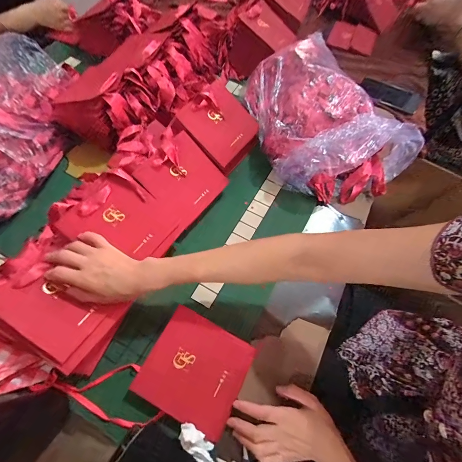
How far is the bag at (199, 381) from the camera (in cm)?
43.1
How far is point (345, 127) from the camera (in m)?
0.53
